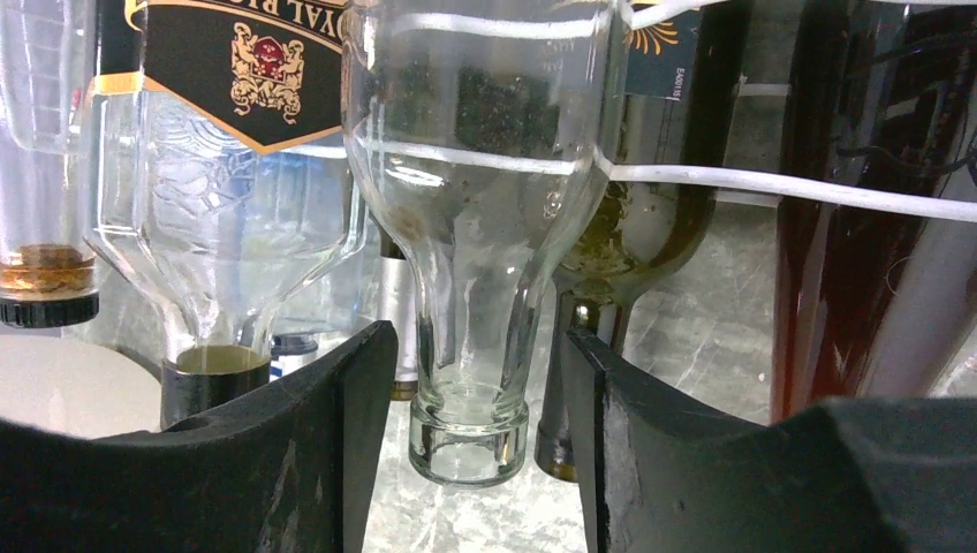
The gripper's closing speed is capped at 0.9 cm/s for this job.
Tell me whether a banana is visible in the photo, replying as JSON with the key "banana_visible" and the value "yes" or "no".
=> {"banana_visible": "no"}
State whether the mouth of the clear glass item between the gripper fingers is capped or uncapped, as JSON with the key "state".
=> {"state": "uncapped"}
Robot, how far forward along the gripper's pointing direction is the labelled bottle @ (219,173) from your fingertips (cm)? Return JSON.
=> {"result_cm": 0.8}
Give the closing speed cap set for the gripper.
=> 0.9 cm/s
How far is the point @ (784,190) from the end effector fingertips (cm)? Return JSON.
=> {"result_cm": 8.8}
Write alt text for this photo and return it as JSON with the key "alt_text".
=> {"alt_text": "Several glass bottles seen neck-down in the image, with white wire-like bars around them and black gripper fingers at the bottom edge."}
